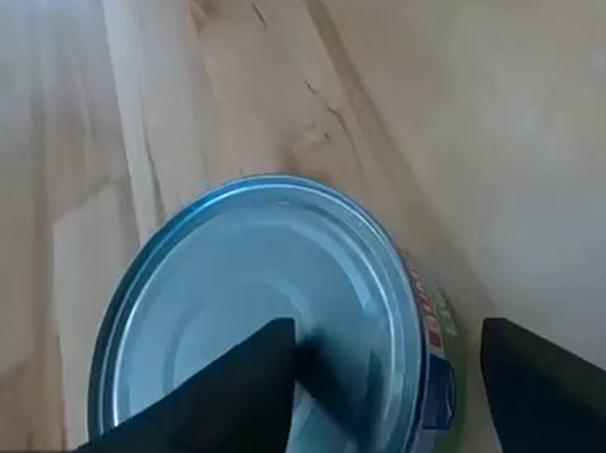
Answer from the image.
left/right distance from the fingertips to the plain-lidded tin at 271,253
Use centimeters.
left 2.6 centimetres
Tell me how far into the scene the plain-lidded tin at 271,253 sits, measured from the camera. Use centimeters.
around 11.2 centimetres
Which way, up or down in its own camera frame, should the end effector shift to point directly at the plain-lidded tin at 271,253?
up
